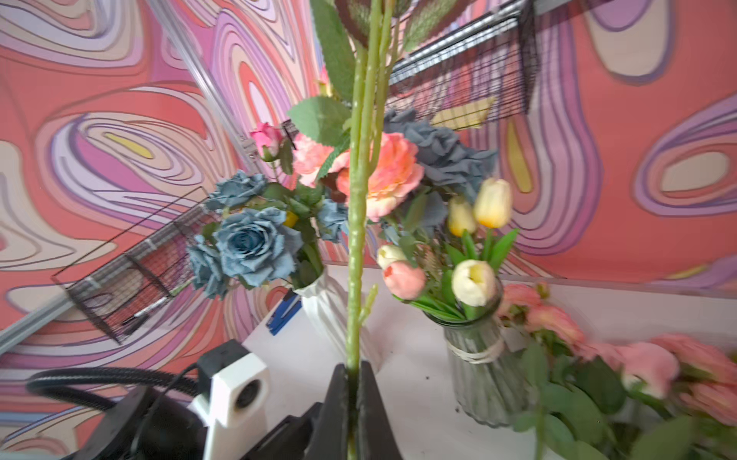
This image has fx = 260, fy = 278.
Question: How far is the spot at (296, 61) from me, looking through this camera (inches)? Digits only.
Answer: 23.8

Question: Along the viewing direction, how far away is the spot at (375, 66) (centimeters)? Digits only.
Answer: 10.0

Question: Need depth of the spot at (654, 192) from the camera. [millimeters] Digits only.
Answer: 389

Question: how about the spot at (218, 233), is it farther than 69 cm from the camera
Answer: Nope.

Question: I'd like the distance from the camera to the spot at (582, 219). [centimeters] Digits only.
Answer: 46.0

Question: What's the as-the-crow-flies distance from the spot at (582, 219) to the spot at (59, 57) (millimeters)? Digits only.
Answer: 1114

